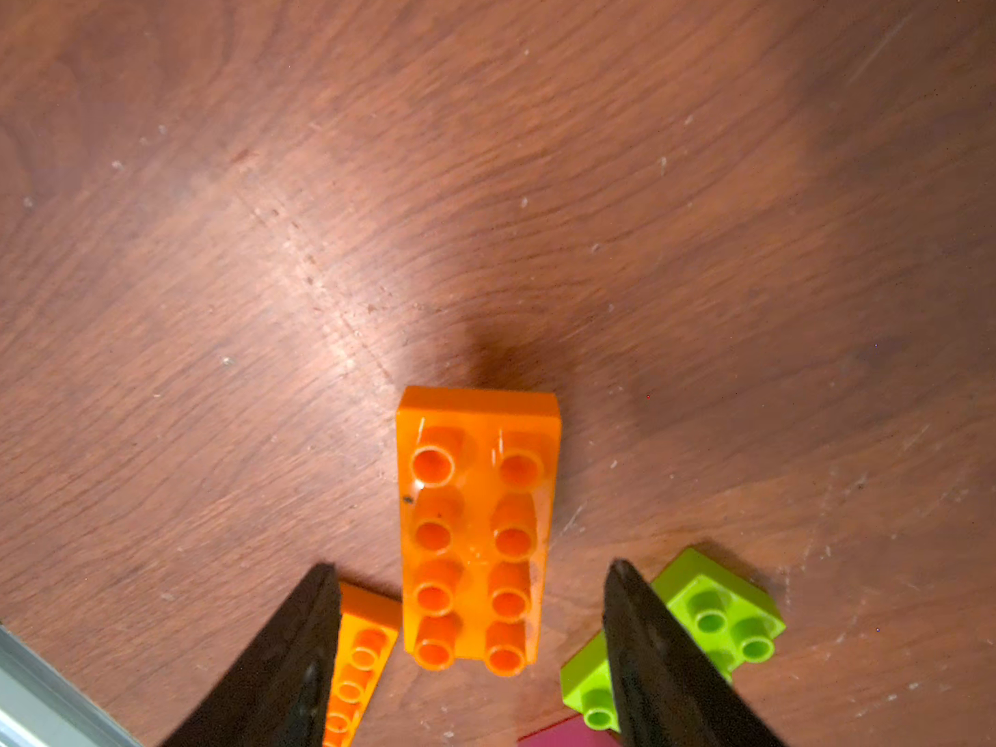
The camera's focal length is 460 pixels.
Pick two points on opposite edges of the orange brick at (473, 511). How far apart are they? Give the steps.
Physical span ≈ 6.0 cm
Edges: (465, 658), (480, 390)
Apparent span = sqrt((480 - 465)^2 + (658 - 390)^2) = 268 px
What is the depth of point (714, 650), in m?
0.133
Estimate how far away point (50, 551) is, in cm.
15.2
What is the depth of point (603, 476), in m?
0.126
